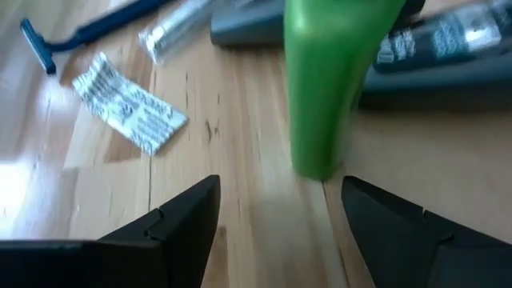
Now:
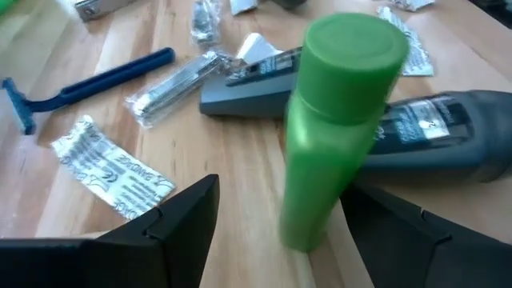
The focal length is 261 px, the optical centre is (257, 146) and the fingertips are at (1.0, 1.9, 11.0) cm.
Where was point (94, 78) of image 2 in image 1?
[107, 16]
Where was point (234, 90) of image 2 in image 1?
[245, 14]
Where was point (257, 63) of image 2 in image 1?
out of view
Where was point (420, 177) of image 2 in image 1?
[456, 99]
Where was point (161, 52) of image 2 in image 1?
out of view
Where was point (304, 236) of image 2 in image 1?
[316, 162]
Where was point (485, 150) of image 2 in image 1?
out of view
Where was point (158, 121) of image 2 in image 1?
[170, 55]
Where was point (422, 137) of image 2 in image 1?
[463, 49]
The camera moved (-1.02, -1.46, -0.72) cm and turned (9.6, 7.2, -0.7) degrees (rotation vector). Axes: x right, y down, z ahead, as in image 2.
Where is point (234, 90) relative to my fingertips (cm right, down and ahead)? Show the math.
In image 1: (245, 14)
Lens distortion: small
Corrected for the turn = (245, 14) rotated by (-9.6, -7.2, 0.7) degrees = (215, 63)
Shift in y = 63 - 90 = -27 px
Pixels from centre = 63 - 146 = -83 px
Depth = (focal length × move down - pixels from centre × move ahead) / shift = (261 × (-1.46) - (-83) × (-0.72)) / (-27) = (-381.06 - 59.76) / (-27) = -440.82 / (-27) = 16.3 cm
Right of the camera = (x - centre x) × depth / focal length = (234 - 257) × 16.3 / 261 = -1.4 cm
Down from the camera = (y - centre y) × depth / focal length = (90 - 146) × 16.3 / 261 = -3.5 cm
From the fingertips = (right, down, depth) - fingertips = (-1.4, -3.5, 16.3) - (1.0, 1.9, 11.0) = (-2.4, -5.4, 5.3) cm
Would the fingertips close on that exact spot? no
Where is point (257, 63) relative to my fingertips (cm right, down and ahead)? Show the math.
In image 1: out of view, so can't triangulate
Depth by eye ≈ 16.0 cm
Right of the camera = (x - centre x) × depth / focal length = (257 - 257) × 16.0 / 261 = 0.0 cm
Down from the camera = (y - centre y) × depth / focal length = (63 - 146) × 16.0 / 261 = -5.1 cm
From the fingertips = (right, down, depth) - fingertips = (0.0, -5.1, 16.0) - (1.0, 1.9, 11.0) = (-1.0, -7.0, 5.0) cm
Would the fingertips close on that exact spot? no
